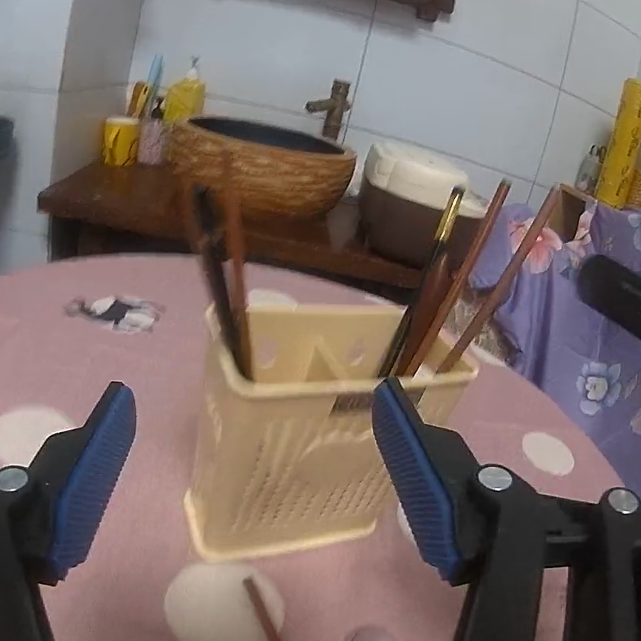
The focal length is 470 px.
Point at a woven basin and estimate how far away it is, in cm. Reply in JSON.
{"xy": [289, 173], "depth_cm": 80.8}
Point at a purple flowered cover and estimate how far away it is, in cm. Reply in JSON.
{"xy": [636, 396], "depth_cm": 69.3}
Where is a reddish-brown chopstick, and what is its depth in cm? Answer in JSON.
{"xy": [504, 187], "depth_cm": 26.9}
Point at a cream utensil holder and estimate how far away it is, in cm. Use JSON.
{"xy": [289, 469], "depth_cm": 22.5}
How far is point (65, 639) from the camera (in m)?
0.18
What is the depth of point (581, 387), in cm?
82.6
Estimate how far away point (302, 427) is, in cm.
21.1
